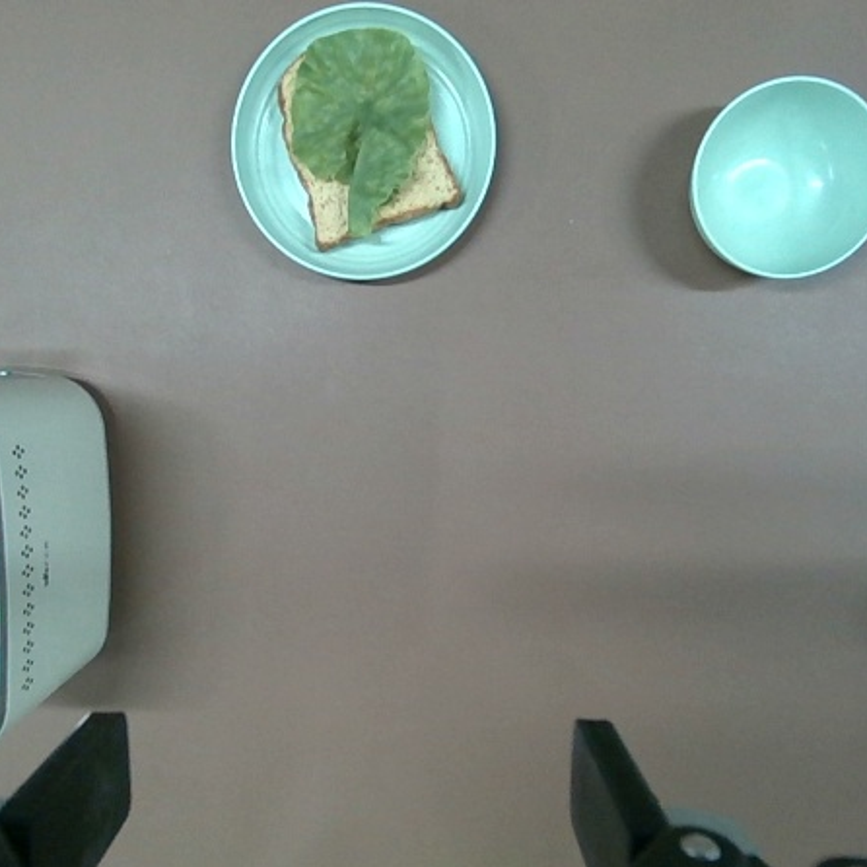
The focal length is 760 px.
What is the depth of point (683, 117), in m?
0.566
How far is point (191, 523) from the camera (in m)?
0.634
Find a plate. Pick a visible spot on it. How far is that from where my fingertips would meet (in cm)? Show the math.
Where the fingertips would meet: at (351, 759), depth: about 16.4 cm
Plate: at (395, 251), depth: about 58.6 cm
Ahead = object depth - fingertip depth = 58.6 - 16.4 = 42.2 cm
Right of the fingertips: about 0.8 cm
Down from the fingertips: about -23.6 cm
Total distance = sqrt(ahead^2 + right^2 + down^2) = sqrt(42.2^2 + 0.8^2 + (-23.6)^2) = 48.4 cm
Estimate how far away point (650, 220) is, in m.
0.578
